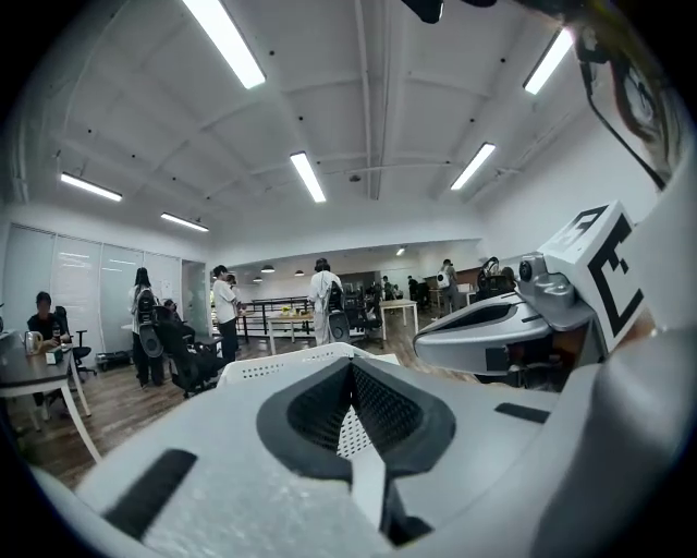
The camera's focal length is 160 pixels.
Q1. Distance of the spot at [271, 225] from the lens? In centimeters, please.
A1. 445.4 centimeters

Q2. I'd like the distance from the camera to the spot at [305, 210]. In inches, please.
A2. 171.5 inches

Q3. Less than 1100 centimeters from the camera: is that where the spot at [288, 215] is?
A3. Yes

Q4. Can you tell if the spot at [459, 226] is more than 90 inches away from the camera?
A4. Yes

